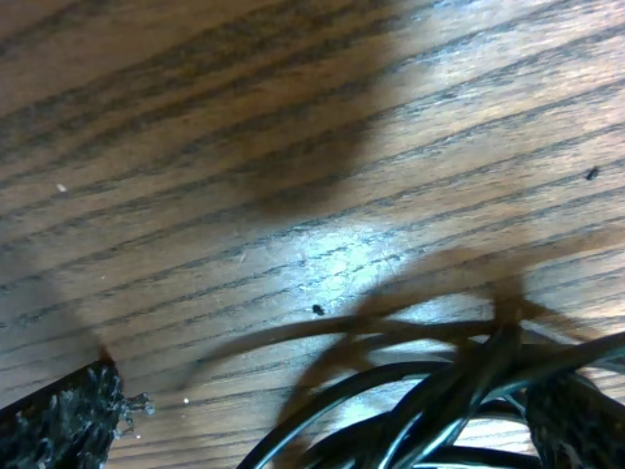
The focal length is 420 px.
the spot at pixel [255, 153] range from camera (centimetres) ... 7.2
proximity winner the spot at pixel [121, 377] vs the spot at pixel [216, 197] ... spot at pixel [216, 197]
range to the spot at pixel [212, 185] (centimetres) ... 7.4
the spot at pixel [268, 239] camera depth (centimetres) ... 8.1
